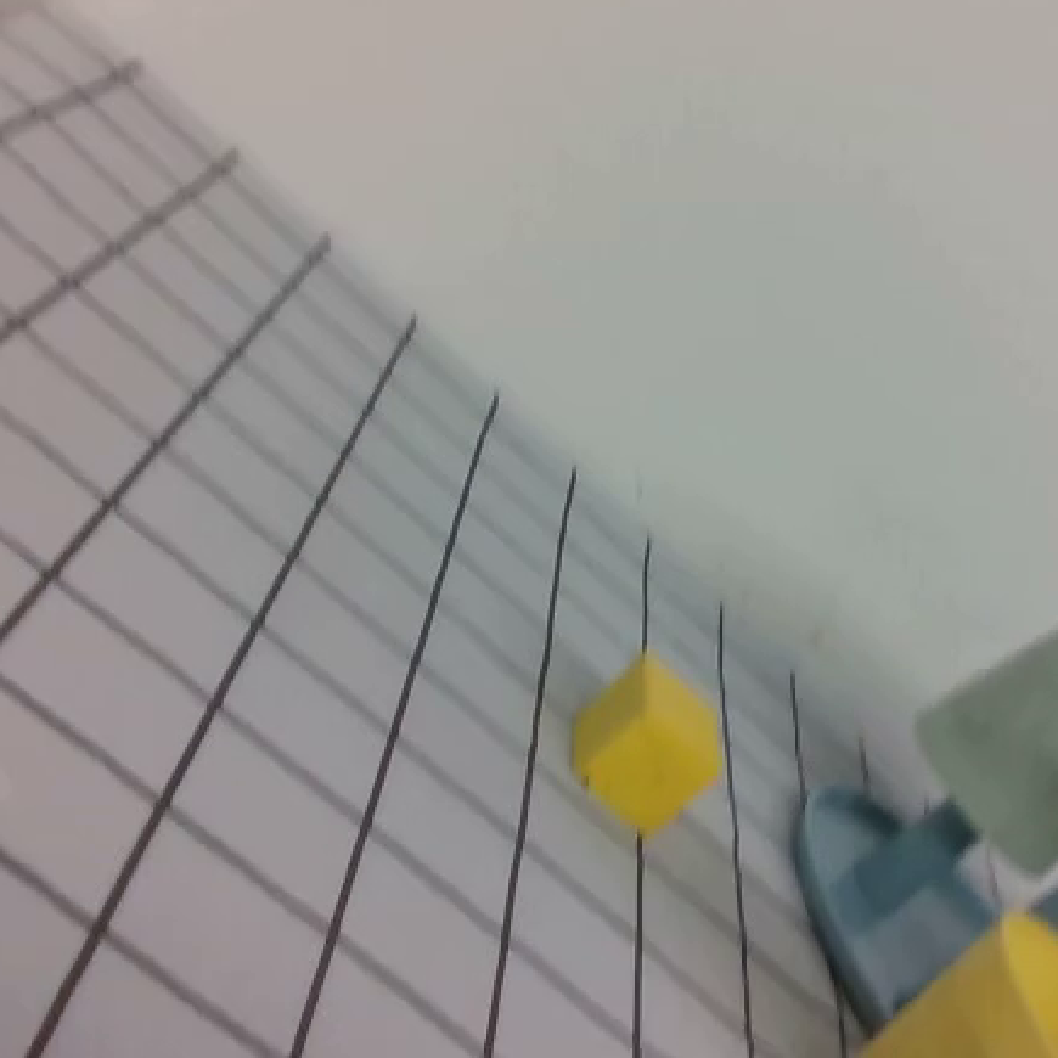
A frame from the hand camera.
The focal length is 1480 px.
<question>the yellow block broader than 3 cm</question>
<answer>yep</answer>
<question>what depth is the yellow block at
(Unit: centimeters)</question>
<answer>46.4</answer>
